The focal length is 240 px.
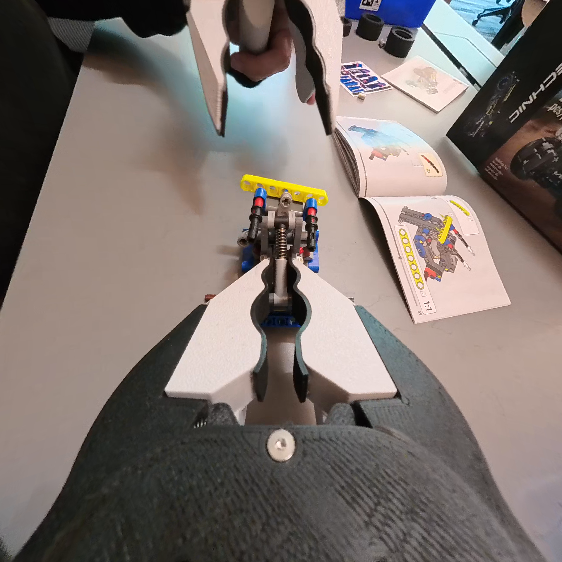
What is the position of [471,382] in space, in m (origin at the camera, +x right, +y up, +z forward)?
(0.140, -0.074, 0.172)

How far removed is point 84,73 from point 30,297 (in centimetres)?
25.7

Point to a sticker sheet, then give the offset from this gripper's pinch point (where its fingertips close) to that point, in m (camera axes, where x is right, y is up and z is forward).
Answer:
[361,79], offset (0.122, 0.289, 0.202)

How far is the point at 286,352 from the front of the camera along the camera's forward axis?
160 mm

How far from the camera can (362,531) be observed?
39 millimetres

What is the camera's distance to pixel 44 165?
0.643 ft

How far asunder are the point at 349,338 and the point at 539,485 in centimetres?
19.2

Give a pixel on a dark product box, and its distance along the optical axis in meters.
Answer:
[517,121], 0.248 meters

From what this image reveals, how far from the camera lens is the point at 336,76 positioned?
155 mm

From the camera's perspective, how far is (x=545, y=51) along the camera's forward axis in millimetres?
219

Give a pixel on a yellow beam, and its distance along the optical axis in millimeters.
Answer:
(282, 186), 146 millimeters

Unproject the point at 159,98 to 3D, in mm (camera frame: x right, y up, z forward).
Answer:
(-130, 196, 254)

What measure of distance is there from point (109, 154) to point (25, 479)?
0.751 ft

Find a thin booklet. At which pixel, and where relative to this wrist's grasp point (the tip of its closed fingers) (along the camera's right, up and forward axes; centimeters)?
(426, 82), offset (23.3, 30.5, 22.7)

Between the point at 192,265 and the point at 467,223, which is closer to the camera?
the point at 192,265

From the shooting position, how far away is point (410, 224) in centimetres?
21.4

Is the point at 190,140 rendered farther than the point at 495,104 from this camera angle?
No

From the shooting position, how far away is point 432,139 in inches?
12.30

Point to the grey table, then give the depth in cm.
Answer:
[137,243], 17.6 cm

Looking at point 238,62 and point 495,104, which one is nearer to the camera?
point 238,62

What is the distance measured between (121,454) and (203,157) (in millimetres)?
238

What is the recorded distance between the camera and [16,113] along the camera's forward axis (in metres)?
0.177

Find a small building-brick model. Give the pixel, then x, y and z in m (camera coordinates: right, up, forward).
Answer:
[282, 225], at (0.001, 0.032, 0.136)
